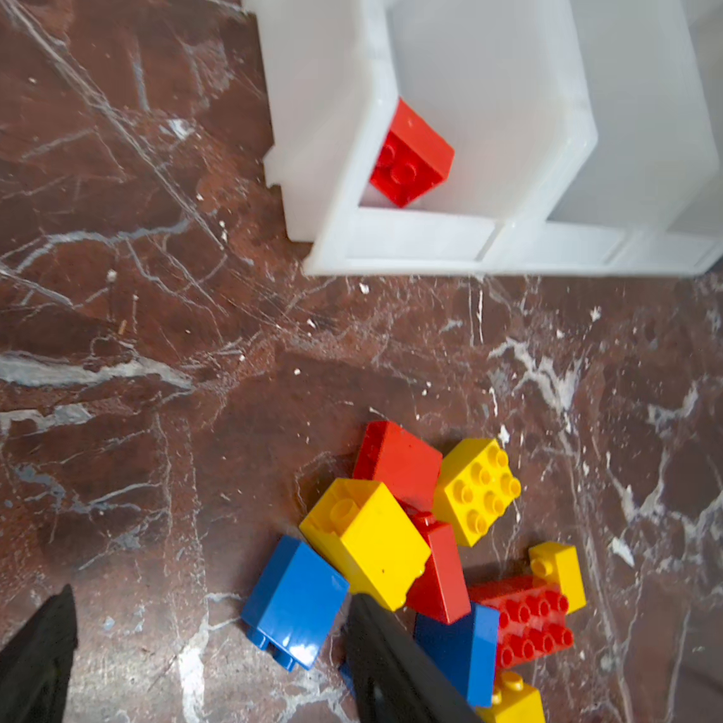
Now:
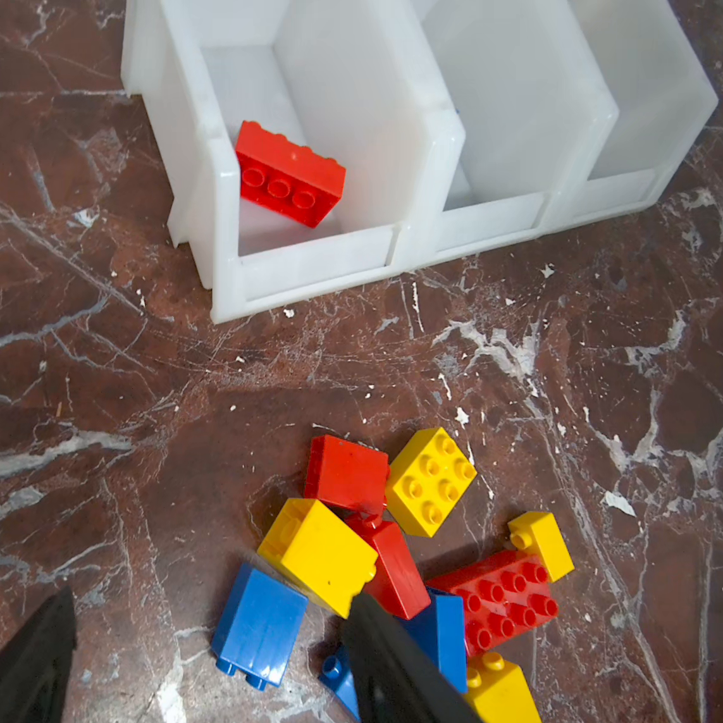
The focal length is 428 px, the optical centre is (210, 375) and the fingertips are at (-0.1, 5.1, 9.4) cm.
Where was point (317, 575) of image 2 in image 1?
[372, 561]
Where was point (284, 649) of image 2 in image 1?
[322, 632]
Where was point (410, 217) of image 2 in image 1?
[518, 215]
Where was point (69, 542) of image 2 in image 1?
[112, 474]
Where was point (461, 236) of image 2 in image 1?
[548, 251]
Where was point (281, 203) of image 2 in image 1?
[378, 173]
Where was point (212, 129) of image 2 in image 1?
[377, 49]
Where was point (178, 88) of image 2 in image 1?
[330, 2]
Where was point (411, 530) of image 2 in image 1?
[459, 535]
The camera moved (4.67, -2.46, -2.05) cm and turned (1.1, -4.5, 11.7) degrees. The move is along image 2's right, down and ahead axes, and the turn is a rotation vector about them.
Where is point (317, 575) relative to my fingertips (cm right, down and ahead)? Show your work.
In image 1: (372, 561)
Lens distortion: small
Corrected for the turn = (372, 561) rotated by (-1.1, 4.5, -11.7) degrees = (450, 536)
Shift in x = 450 − 317 = 133 px
Pixels from centre = 450 − 210 = 240 px
Depth = (focal length × move right − pixels from centre × move ahead) / shift = (428 × 4.67 − 240 × (-2.05)) / 133 = (1998.76 − (-492)) / 133 = 2490.76 / 133 = 18.7 cm
Right of the camera ≈ 4.7 cm
Down from the camera ≈ 8.2 cm
Offset = (right, down, depth) − fingertips = (4.7, 8.2, 18.7) − (-0.1, 5.1, 9.4) = (4.8, 3.1, 9.3) cm
If I closed now, would that point be between the fingertips? no
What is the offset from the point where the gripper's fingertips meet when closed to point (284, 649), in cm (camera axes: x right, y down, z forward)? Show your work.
In image 1: (322, 632)
Lens distortion: small
Corrected for the turn = (322, 632) rotated by (-1.1, 4.5, -11.7) degrees = (413, 618)
Shift in x = 413 − 284 = 129 px
Pixels from centre = 413 − 210 = 203 px
Depth = (focal length × move right − pixels from centre × move ahead) / shift = (428 × 4.67 − 203 × (-2.05)) / 129 = (1998.76 − (-416.15)) / 129 = 2414.91 / 129 = 18.7 cm
Right of the camera ≈ 3.3 cm
Down from the camera ≈ 11.2 cm
Offset = (right, down, depth) − fingertips = (3.3, 11.2, 18.7) − (-0.1, 5.1, 9.4) = (3.4, 6.1, 9.3) cm
If I closed now, would that point be between the fingertips? no
